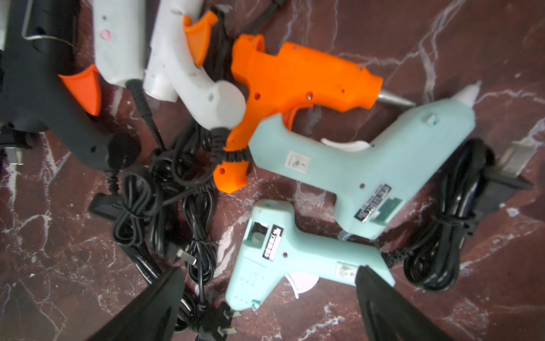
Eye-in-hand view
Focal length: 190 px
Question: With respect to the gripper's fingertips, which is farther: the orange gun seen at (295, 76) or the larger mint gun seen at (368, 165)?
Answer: the orange gun

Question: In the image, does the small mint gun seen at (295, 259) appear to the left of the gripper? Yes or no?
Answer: no

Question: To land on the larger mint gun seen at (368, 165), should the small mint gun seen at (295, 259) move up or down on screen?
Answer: up

